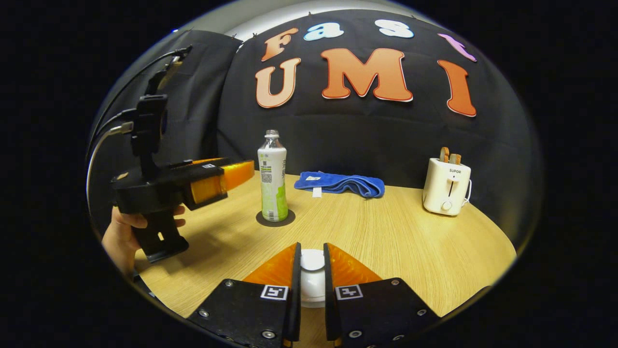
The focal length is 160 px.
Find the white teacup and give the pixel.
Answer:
[313, 292]

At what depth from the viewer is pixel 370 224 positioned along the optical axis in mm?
314

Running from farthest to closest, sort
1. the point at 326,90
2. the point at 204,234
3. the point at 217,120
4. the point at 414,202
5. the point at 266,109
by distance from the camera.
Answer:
1. the point at 217,120
2. the point at 266,109
3. the point at 326,90
4. the point at 414,202
5. the point at 204,234

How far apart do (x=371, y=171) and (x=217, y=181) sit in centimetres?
55.3

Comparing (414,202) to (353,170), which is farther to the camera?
(353,170)

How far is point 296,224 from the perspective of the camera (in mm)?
326

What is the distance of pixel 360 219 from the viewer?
0.34 metres

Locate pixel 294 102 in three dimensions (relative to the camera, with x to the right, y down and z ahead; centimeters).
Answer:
(-7.3, -38.2, 61.7)

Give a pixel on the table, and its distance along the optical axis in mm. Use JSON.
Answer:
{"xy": [410, 241], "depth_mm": 230}

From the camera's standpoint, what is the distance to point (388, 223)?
1.034 feet

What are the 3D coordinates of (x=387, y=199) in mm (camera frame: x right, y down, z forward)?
(249, 79, 454)

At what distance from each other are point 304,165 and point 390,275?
0.60 meters

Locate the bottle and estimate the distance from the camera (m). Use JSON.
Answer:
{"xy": [273, 176], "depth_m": 0.309}

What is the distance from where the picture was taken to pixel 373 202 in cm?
43.8

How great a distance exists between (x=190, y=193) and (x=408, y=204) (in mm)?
514

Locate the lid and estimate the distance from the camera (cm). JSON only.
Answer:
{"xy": [313, 263], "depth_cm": 11.1}

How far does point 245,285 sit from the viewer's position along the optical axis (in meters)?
0.07

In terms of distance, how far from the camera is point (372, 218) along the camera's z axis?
1.125ft

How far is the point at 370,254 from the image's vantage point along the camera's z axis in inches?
8.61

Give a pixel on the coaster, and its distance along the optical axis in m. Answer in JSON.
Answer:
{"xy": [276, 224], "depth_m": 0.329}

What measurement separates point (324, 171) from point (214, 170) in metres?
0.55

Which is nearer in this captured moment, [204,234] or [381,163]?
[204,234]

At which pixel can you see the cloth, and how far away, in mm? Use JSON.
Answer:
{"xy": [340, 183], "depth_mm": 531}
